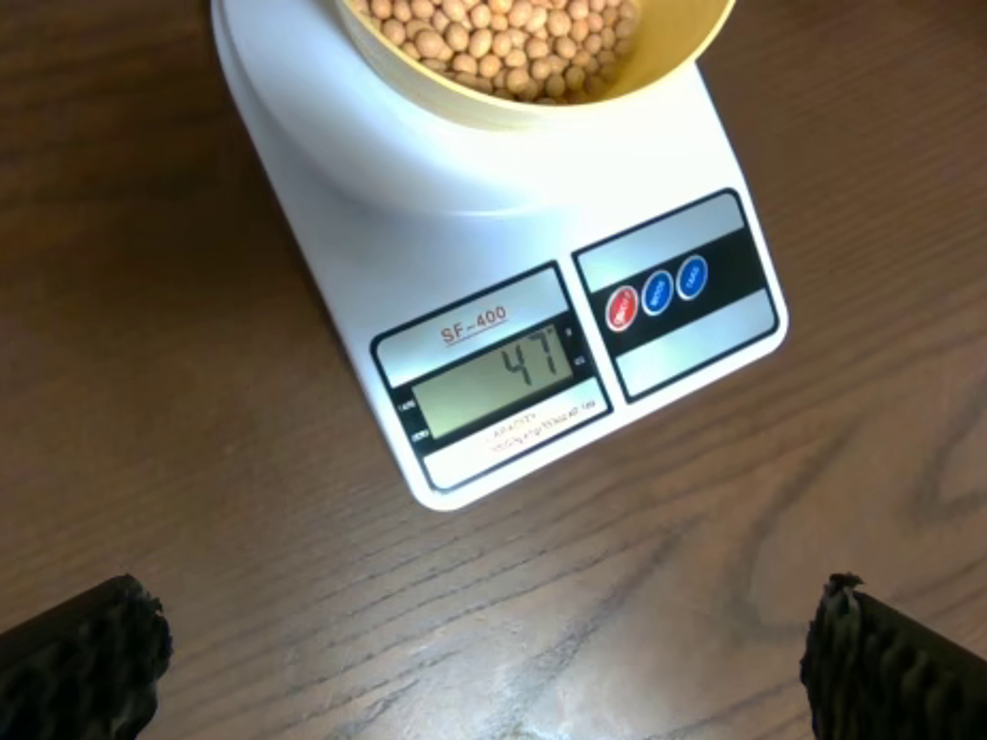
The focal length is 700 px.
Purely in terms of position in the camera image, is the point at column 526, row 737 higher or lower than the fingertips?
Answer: The point at column 526, row 737 is lower in the camera image.
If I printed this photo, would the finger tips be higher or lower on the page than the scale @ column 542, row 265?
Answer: The finger tips are lower in the photo.
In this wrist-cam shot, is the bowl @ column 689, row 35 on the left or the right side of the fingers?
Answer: Compared with the jaws, the bowl is off to the right.
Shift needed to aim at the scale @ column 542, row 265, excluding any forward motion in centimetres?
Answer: Aligning the claw with the scale in the tool frame takes 1.6 centimetres to the right and 0.7 centimetres up.
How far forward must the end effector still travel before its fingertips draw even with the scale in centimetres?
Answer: Looking down the gripper's axis, the fingertips are behind the scale by 15.1 centimetres.
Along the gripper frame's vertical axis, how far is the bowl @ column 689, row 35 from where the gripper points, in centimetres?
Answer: In the end effector's frame, the vertical correction needed to align with the bowl @ column 689, row 35 is 7.5 centimetres up.
